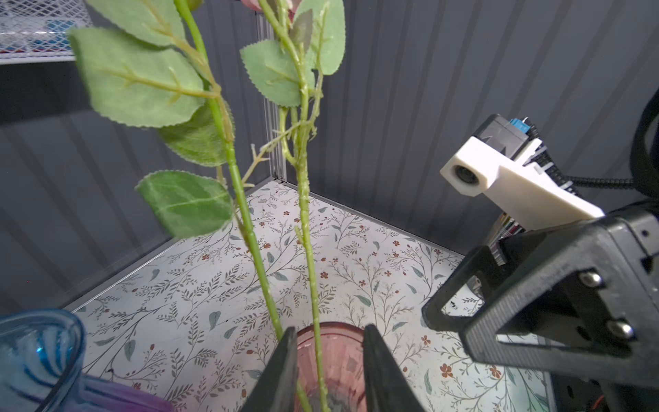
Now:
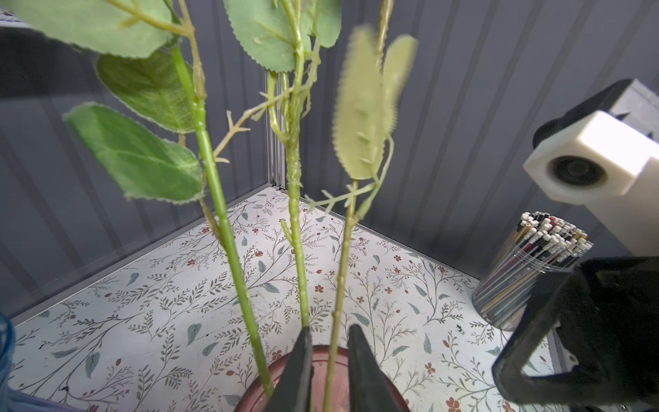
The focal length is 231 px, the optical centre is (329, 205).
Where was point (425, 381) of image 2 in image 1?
[421, 351]
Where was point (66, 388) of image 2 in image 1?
[111, 370]
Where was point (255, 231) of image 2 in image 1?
[262, 224]
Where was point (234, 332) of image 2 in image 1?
[251, 317]
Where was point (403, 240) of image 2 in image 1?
[401, 226]
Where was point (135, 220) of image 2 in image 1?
[151, 221]
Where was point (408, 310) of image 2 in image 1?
[406, 290]
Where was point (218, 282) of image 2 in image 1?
[232, 273]
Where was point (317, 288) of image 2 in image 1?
[322, 275]
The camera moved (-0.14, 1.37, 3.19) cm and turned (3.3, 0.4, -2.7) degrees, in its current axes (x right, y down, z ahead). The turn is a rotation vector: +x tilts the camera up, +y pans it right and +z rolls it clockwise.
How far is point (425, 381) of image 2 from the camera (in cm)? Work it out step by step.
Match in image 1: (421, 351)
Lens distortion: small, but non-square pixels can throw off triangulation
Estimated depth ≈ 33.1 cm
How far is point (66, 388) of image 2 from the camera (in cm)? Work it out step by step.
Match in image 1: (111, 370)
Lens distortion: small, but non-square pixels can throw off triangulation
Estimated depth ≈ 28.3 cm
